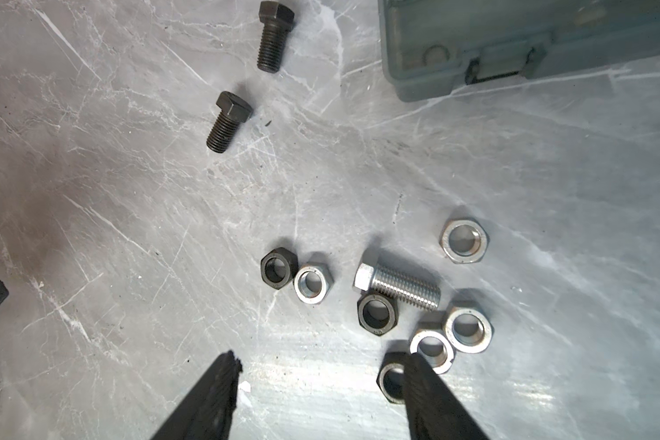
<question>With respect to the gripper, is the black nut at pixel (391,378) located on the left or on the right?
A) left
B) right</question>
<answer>B) right</answer>
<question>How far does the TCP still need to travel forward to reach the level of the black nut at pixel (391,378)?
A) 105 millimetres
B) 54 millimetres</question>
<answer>B) 54 millimetres</answer>
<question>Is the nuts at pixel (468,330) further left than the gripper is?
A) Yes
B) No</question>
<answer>B) No</answer>
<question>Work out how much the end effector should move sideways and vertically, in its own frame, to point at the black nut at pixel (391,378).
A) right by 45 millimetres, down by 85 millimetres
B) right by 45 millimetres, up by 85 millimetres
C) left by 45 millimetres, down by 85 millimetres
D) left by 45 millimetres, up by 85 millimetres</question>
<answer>A) right by 45 millimetres, down by 85 millimetres</answer>
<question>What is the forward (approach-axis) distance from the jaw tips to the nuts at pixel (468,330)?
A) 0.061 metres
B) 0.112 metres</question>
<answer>A) 0.061 metres</answer>
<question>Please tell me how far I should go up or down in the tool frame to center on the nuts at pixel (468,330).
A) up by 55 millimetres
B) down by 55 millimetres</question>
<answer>B) down by 55 millimetres</answer>
